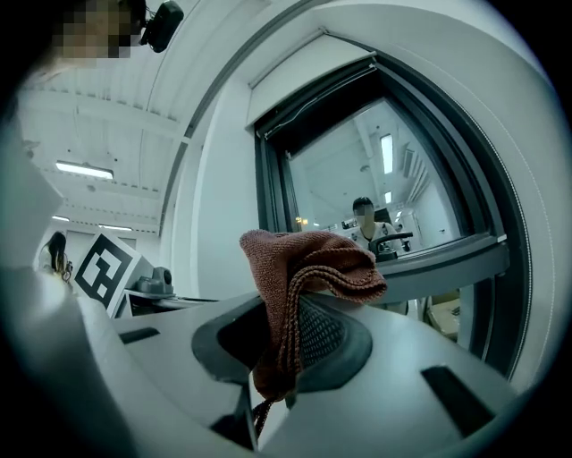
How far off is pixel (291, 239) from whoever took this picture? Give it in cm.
10.4 cm, roughly.
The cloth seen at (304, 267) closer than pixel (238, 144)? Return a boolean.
True
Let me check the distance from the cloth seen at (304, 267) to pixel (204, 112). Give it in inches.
Roughly 68.6 in.
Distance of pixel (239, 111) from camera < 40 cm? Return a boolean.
False
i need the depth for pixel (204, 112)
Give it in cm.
Somewhere near 100.8 cm.
